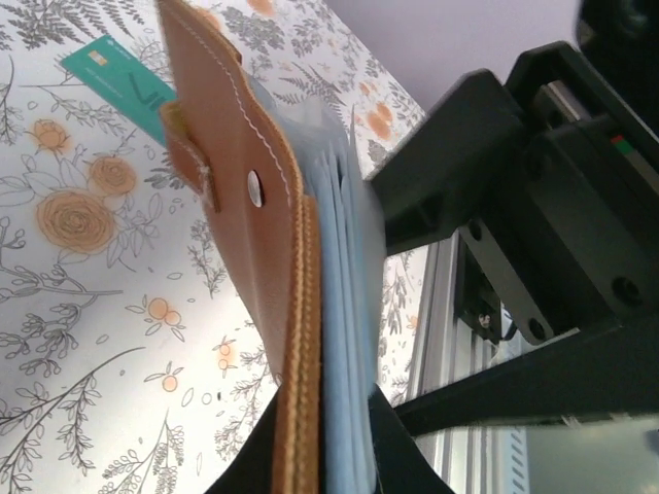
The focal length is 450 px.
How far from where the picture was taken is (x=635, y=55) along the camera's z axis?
9.2 cm

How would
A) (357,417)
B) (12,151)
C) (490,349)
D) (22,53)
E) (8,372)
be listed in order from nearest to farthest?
(357,417) → (8,372) → (12,151) → (22,53) → (490,349)

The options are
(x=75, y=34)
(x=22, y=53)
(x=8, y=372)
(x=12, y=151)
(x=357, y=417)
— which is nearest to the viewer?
(x=357, y=417)

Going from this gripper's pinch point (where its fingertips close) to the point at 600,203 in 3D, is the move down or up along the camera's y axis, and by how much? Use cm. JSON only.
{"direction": "up", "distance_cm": 4.5}

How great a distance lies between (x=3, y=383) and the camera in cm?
18.8

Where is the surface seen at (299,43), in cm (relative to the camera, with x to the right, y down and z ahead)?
(-3.4, -23.0, 50.2)

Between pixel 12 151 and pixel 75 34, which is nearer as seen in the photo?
pixel 12 151

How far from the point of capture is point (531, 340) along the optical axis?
0.498 ft

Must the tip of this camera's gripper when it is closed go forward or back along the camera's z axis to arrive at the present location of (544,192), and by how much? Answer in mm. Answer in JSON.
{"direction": "forward", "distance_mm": 28}

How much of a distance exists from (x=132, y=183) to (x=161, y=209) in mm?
23

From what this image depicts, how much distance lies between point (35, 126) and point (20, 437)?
0.551 feet

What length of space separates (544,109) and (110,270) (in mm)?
221

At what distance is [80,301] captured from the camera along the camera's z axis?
0.23 meters

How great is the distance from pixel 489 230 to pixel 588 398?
0.07 metres

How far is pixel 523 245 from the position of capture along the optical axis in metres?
0.15

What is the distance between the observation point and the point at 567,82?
0.416ft

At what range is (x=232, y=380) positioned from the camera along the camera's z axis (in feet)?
0.86

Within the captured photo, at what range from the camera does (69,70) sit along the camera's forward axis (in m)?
0.28

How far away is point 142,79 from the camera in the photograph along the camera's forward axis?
321 mm

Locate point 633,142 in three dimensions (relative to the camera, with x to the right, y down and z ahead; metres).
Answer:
(0.077, -0.026, 0.113)

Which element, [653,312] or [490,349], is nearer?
[653,312]

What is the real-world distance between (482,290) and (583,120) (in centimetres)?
40.3

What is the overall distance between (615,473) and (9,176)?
2.217 ft

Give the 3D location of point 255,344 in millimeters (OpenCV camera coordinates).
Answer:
(-47, 62, 285)

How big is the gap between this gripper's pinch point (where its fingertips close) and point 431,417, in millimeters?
25

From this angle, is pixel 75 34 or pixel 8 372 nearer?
pixel 8 372

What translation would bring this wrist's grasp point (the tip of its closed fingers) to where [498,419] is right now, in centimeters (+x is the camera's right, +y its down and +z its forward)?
(3.8, 0.5, 0.6)
